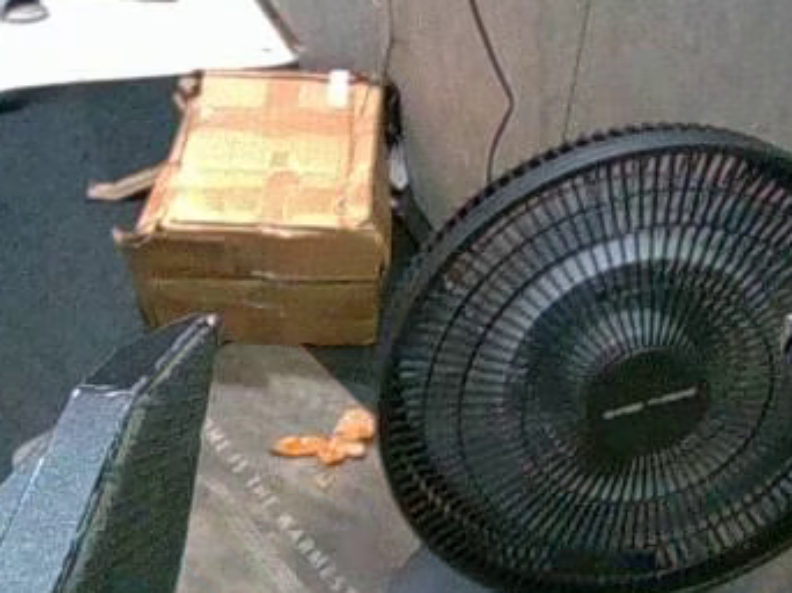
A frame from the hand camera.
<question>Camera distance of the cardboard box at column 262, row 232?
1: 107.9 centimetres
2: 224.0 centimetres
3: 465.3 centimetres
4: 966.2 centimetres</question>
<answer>1</answer>
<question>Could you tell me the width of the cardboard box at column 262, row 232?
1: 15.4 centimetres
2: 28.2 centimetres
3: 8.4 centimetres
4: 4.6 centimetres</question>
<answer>2</answer>
